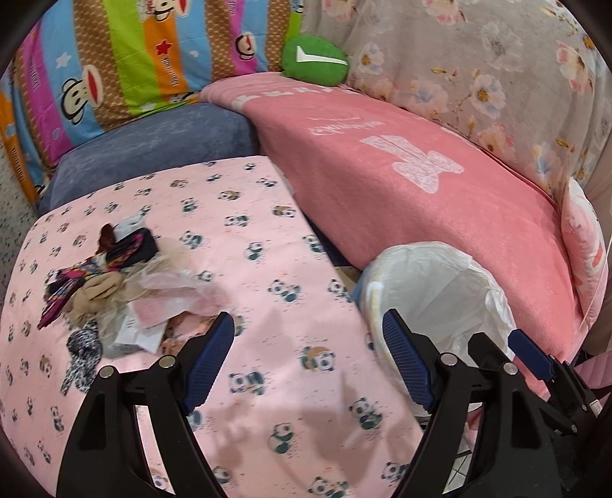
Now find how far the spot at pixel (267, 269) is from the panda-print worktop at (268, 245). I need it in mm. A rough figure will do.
Roughly 41 millimetres.
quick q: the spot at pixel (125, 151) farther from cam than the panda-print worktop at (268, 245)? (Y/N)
Y.
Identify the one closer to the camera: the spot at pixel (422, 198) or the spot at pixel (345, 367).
The spot at pixel (345, 367).
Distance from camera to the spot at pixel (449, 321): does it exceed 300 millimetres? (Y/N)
Y.
